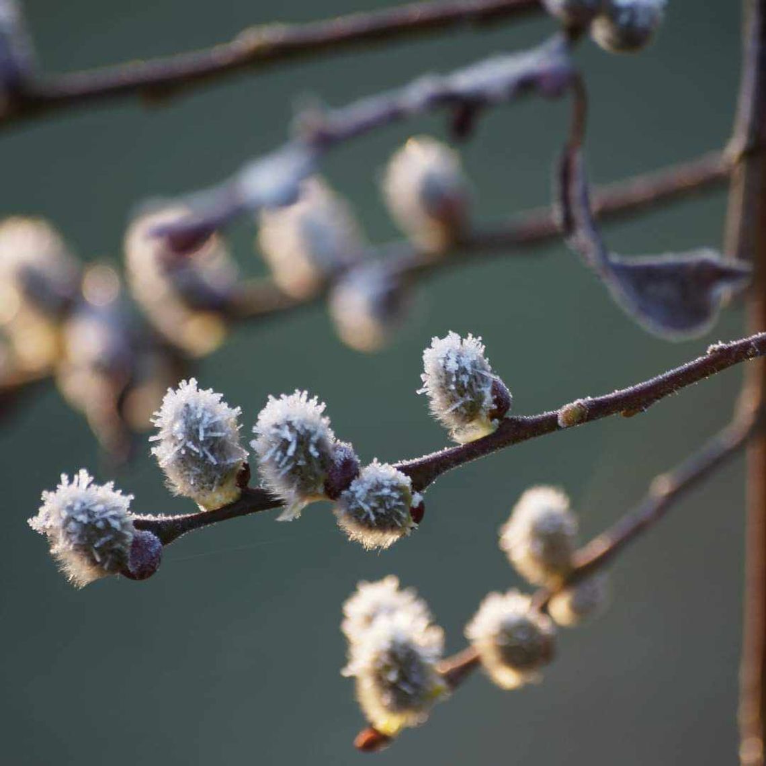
Checking: how far is the diagonal branch located at (611, 540) from my camera right now (centimetres)? Leave out the unit.
Answer: 25.2
Tell me the distance from the viewpoint to the purple-tinted bud located at (341, 470). [centimetres] Leave out the unit.
Answer: 20.4
in the picture how much farther away the spot at pixel (215, 293) is than the spot at pixel (175, 402)
[centimetres] Leave out the unit.
Answer: 14.1
What's the camera depth reading for the spot at pixel (221, 298) (centimetres)? Leave out the unit.
Answer: 34.5
Range to the spot at pixel (298, 231) (centimetres)? Leave out the unit.
Answer: 35.2
